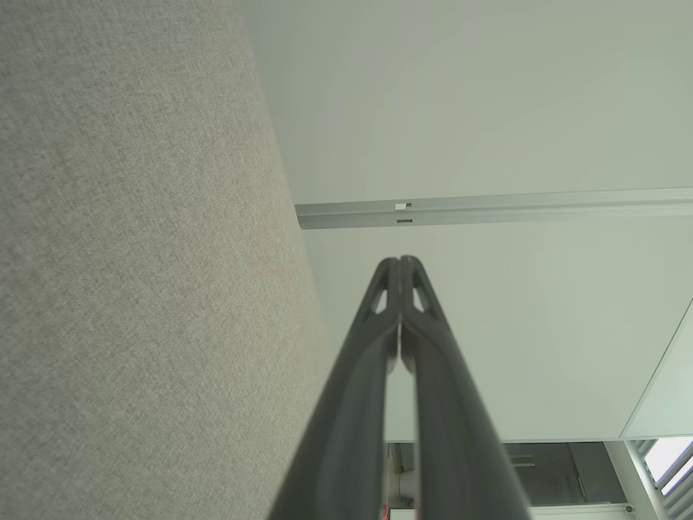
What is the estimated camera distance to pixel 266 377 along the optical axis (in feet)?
1.080

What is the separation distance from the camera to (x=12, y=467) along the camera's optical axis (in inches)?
5.40

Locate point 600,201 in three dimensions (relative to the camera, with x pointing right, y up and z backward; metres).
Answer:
(0.502, 0.115, -0.628)

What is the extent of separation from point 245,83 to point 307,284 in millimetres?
253

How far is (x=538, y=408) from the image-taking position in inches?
41.23

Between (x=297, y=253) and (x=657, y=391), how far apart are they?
1133 mm

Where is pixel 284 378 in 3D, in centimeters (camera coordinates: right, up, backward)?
(-6.1, -12.0, -36.8)

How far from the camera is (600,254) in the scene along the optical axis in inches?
28.09

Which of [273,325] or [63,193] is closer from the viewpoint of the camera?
[63,193]

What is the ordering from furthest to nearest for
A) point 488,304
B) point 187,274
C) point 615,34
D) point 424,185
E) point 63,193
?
point 488,304 > point 424,185 > point 615,34 > point 187,274 > point 63,193

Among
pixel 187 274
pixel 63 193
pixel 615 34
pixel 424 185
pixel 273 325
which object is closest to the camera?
pixel 63 193

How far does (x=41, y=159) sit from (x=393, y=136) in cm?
60.0

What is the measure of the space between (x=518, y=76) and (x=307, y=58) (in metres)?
0.369

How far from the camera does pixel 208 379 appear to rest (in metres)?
0.248

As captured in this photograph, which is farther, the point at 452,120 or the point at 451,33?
the point at 452,120

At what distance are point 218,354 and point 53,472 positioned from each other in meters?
0.113

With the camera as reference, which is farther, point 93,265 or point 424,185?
point 424,185

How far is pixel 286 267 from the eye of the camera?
1.280 feet

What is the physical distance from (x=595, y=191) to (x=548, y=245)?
0.151 m

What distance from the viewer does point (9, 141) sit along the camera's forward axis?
134mm

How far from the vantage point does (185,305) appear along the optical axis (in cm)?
22.6

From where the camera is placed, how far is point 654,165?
58.1 cm

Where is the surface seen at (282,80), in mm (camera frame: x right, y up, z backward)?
(-115, 330, -645)
